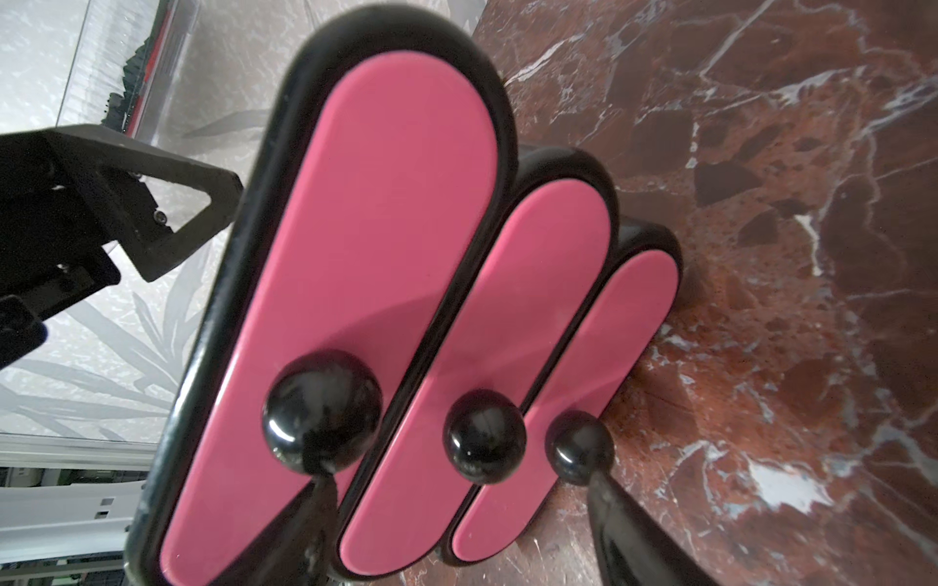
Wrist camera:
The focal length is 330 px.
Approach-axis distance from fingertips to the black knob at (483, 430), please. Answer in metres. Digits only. 0.018
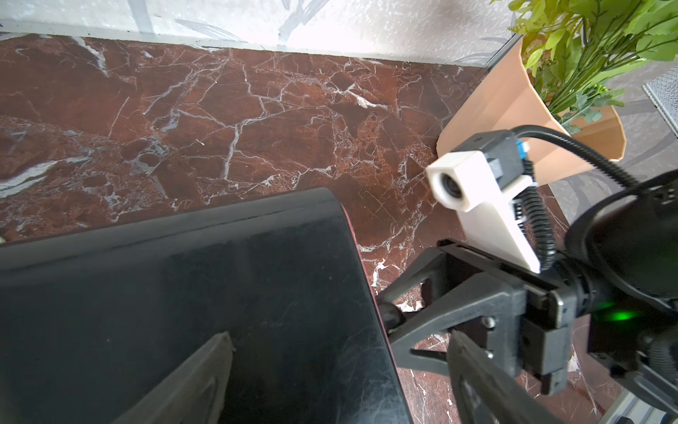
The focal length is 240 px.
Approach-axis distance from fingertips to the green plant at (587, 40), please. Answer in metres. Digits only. 0.265
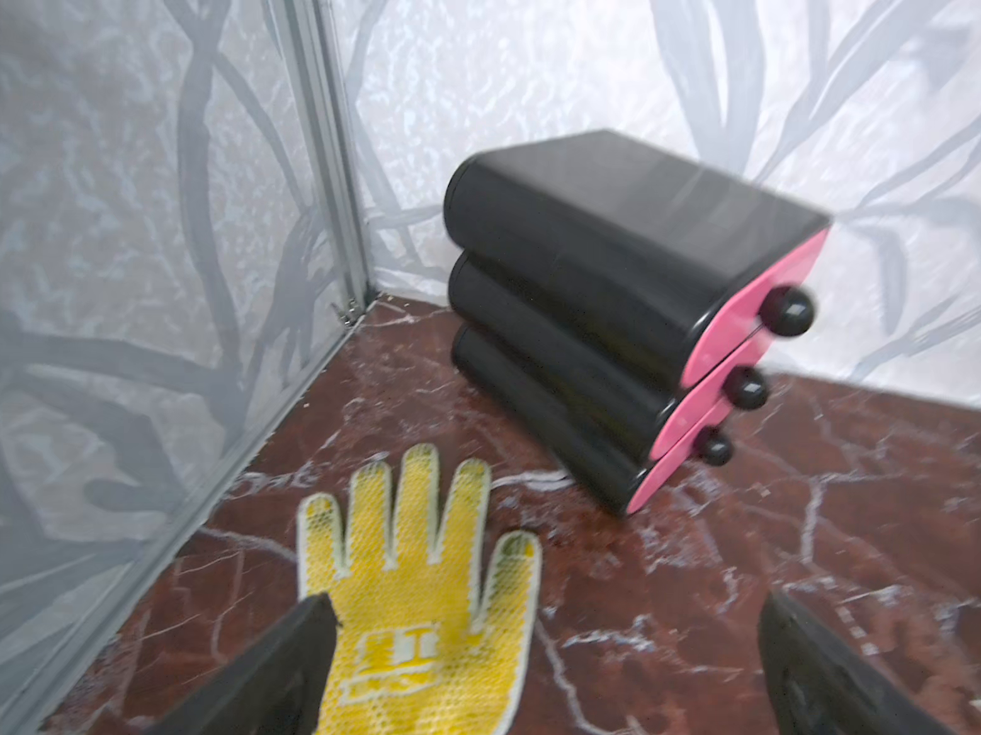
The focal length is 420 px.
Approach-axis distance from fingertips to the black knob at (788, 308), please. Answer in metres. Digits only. 0.168
